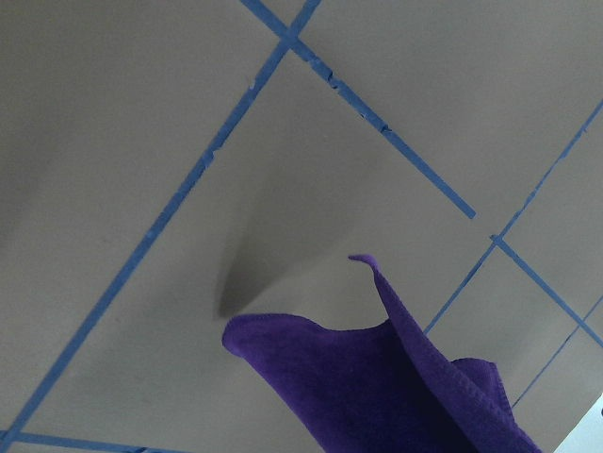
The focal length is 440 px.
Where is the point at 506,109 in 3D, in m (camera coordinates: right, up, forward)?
(0.222, 0.129, 0.476)

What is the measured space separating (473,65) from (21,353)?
18.51 inches

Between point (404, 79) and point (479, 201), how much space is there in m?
0.200

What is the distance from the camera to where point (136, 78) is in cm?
29.3

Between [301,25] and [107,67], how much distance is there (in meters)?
0.143

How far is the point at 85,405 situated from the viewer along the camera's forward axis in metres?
0.385

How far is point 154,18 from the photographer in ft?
0.929

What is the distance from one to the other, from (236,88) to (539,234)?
49.2 cm

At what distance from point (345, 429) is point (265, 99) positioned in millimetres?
257

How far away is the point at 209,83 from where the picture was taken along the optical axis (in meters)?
0.317

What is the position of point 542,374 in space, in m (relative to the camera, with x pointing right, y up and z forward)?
(0.461, -0.278, 0.839)

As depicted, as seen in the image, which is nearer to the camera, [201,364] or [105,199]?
[105,199]

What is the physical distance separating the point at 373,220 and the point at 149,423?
0.300 m

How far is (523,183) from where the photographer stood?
547mm

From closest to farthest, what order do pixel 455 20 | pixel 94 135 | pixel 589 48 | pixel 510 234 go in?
pixel 94 135
pixel 455 20
pixel 589 48
pixel 510 234

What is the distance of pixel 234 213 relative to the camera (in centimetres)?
37.2

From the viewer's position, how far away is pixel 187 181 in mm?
341

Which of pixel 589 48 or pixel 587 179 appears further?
pixel 587 179

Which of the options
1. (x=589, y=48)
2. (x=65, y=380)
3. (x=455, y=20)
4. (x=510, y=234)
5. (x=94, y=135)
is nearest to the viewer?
(x=94, y=135)

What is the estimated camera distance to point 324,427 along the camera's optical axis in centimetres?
33.2

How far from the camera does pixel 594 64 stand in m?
0.514

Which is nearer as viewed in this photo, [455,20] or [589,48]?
[455,20]

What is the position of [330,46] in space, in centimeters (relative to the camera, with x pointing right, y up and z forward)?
(2.2, 14.5, 34.9)
